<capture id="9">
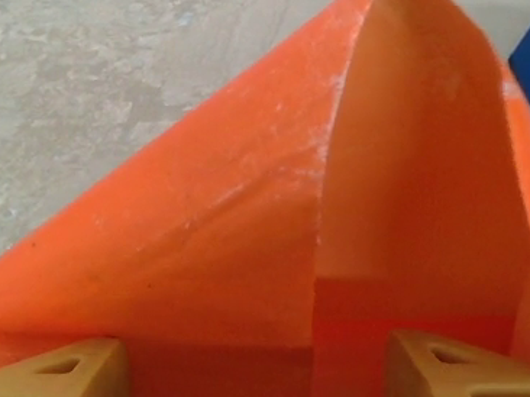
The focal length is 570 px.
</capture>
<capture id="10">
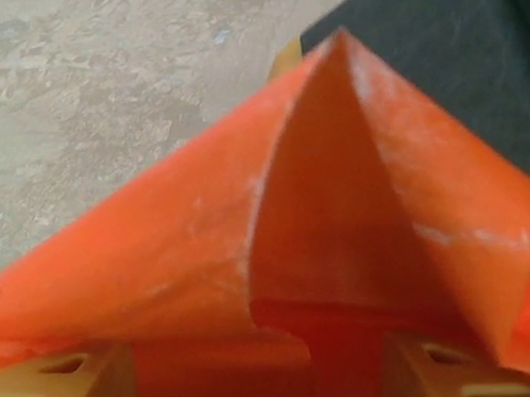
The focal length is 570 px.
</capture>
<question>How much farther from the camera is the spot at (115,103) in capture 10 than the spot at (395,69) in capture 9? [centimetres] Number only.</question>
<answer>24.8</answer>
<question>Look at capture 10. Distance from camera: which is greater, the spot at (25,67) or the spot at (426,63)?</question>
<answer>spot at (25,67)</answer>
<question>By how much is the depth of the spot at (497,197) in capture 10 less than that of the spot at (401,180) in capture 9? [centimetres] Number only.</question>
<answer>2.1</answer>
